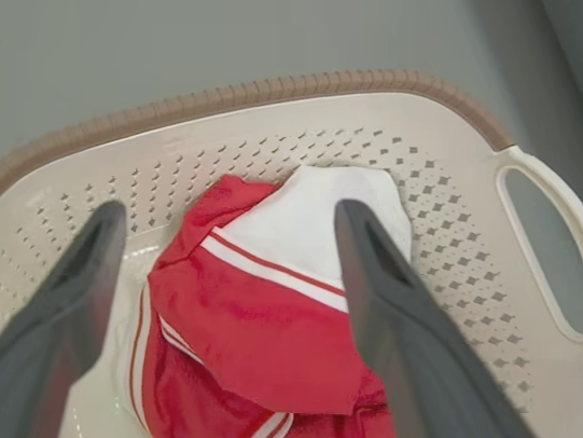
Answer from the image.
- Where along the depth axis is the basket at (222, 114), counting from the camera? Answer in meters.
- 0.265 meters
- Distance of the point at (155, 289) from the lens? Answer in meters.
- 0.307 meters
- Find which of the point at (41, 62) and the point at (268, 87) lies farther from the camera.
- the point at (41, 62)
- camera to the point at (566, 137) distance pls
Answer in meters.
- 0.528 meters
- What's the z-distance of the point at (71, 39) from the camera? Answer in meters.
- 0.374 meters
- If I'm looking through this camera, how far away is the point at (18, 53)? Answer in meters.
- 0.357 meters
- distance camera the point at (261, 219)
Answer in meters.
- 0.336 meters
